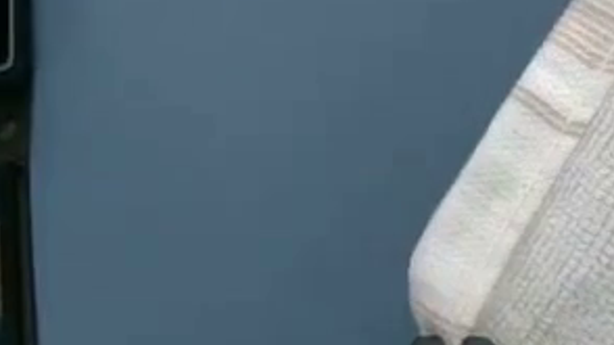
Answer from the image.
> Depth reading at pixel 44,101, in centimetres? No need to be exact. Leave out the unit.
21
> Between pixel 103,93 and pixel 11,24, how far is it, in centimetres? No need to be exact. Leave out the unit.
4
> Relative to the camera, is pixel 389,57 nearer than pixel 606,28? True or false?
False.
